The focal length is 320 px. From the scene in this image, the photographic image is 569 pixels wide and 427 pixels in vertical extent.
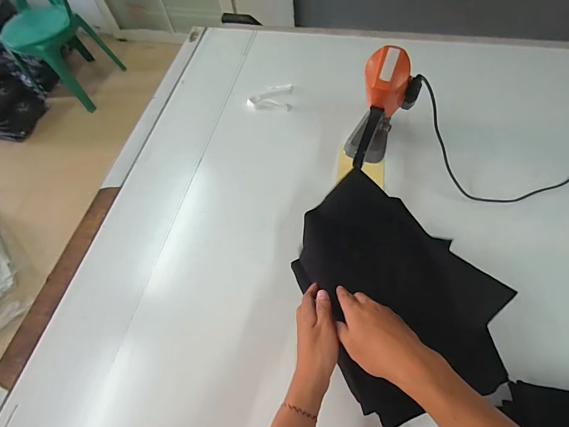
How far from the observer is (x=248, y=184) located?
747 mm

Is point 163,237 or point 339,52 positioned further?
point 339,52

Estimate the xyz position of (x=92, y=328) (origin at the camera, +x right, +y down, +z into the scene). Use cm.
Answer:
(-35.3, 21.2, 61.8)

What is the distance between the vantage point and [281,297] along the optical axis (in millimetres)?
606

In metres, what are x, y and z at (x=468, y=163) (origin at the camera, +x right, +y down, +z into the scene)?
(0.422, -0.115, 0.707)

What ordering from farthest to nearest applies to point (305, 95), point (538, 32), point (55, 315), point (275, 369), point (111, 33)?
point (111, 33) → point (538, 32) → point (305, 95) → point (55, 315) → point (275, 369)

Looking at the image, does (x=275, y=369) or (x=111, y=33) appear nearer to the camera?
(x=275, y=369)

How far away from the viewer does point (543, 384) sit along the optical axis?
19.03 inches

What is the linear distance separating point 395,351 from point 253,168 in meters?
0.536

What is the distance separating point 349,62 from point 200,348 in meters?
0.789

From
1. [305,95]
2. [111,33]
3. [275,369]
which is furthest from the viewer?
[111,33]

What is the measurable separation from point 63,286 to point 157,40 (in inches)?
79.10

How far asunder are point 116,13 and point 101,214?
6.281 ft

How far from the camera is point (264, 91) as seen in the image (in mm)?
876

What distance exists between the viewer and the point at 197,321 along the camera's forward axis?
0.609 metres

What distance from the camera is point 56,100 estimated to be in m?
1.855

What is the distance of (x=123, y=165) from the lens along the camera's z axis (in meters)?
0.785

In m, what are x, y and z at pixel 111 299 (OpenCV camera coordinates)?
(-0.329, 0.163, 0.636)

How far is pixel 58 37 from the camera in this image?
5.195ft

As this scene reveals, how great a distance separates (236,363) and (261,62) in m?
0.785

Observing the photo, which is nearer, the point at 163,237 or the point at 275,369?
the point at 275,369

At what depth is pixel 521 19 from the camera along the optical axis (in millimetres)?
1715

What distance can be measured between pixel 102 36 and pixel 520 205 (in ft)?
8.028
